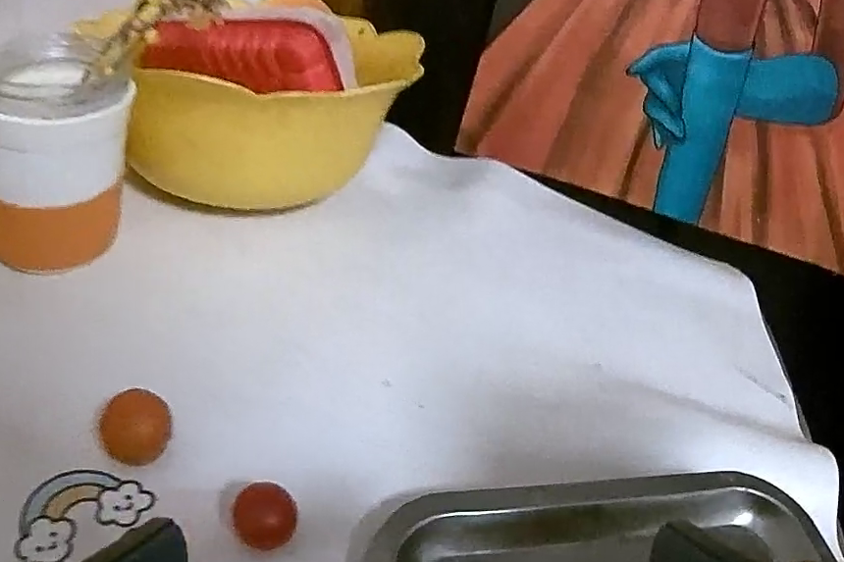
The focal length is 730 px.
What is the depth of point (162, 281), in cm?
36.7
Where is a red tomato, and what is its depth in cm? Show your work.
Location: (262, 512)
Opposite edges: (261, 483), (269, 550)
Apparent size = √((269 - 261)² + (550 - 483)²) = 67 px
Physical size ≈ 2.4 cm
Depth = focal length · physical size / apparent size = 730 · 2.4 / 67 = 26.1 cm
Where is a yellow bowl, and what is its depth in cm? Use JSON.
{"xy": [207, 140], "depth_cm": 37.0}
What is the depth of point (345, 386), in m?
0.340
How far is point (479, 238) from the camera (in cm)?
48.0
